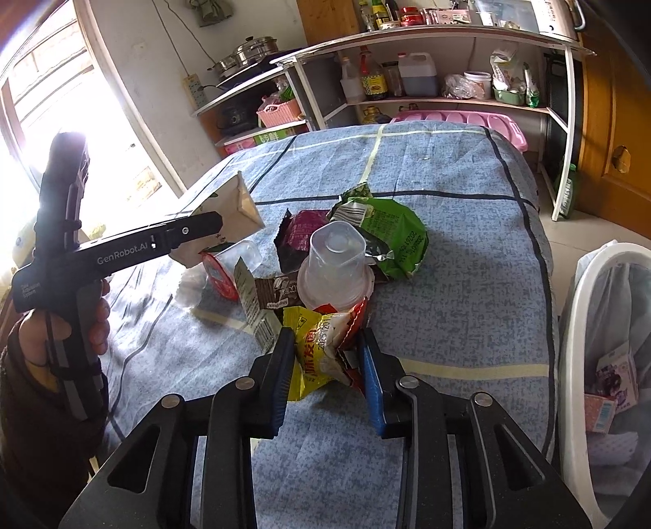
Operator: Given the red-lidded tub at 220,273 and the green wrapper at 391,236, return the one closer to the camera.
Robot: The green wrapper
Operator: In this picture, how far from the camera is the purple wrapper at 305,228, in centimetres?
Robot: 17 cm
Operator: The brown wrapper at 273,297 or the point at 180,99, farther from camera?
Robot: The point at 180,99
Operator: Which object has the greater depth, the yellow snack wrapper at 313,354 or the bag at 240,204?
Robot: The bag
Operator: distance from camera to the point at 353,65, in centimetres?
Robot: 85 cm
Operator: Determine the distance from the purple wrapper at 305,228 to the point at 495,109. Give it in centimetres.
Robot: 113 cm
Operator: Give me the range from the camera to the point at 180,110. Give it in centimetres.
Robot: 101 cm
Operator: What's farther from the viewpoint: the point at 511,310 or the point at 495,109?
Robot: The point at 495,109
